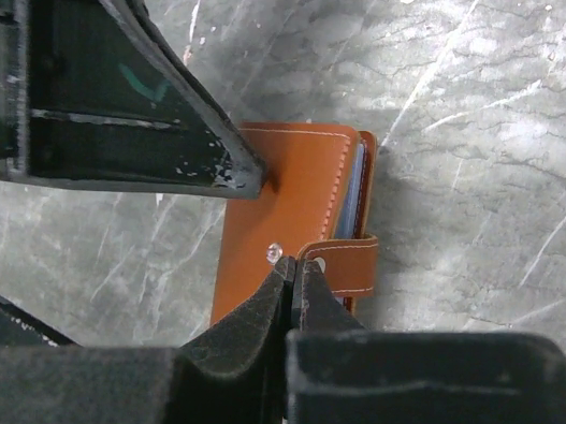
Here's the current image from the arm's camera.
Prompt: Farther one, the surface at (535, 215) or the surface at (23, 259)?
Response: The surface at (23, 259).

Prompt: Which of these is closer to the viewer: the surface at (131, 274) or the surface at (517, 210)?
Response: The surface at (517, 210).

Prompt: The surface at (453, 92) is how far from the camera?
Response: 183 millimeters.

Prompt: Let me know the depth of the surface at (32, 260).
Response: 329 millimeters.

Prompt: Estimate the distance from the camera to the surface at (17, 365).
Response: 35 millimeters.

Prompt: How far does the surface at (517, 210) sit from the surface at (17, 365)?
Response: 173 millimeters.

